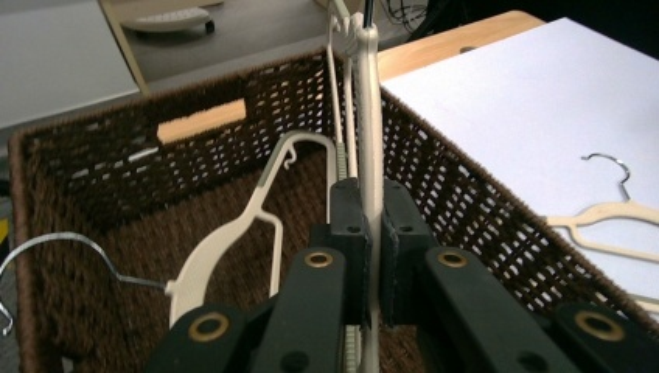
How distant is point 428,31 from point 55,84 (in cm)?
151.6

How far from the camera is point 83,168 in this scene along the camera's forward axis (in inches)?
10.48

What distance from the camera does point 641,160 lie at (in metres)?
0.424

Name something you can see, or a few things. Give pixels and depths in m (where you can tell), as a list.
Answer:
- basket (95, 165): 0.270 m
- hanger (369, 148)

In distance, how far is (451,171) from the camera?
247 millimetres

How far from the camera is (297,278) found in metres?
0.066

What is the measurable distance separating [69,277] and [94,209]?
99mm

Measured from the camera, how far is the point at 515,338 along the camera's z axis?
1.99 inches

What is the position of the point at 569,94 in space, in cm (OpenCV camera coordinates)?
(36.6, -14.2, 51.1)

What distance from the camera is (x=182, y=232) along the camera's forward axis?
31.7 cm

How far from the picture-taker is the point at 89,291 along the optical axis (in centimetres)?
23.0

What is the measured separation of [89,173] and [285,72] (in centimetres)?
18.6

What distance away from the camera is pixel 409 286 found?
3.11 inches

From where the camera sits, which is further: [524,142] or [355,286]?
[524,142]

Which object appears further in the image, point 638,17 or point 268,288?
point 638,17

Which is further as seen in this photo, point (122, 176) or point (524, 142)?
point (524, 142)

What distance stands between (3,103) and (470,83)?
4.601 feet

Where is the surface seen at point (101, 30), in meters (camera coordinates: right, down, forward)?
(-0.762, -0.522, 1.116)
